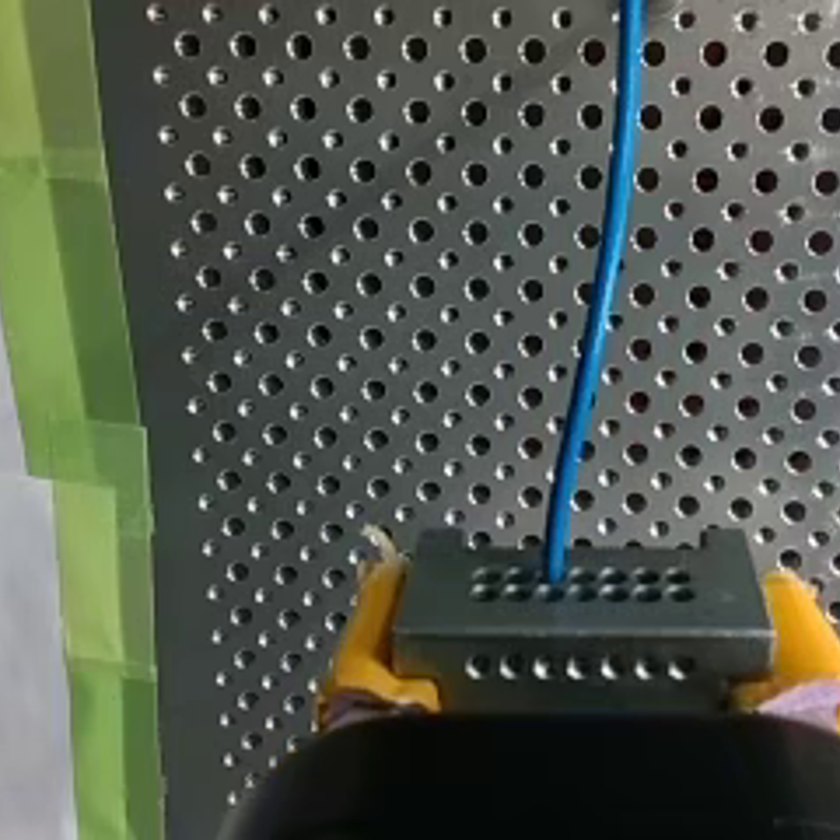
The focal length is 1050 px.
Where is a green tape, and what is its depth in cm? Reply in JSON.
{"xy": [26, 36], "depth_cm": 36.9}
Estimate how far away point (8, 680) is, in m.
0.463
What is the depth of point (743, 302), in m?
0.373
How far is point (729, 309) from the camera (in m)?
0.374
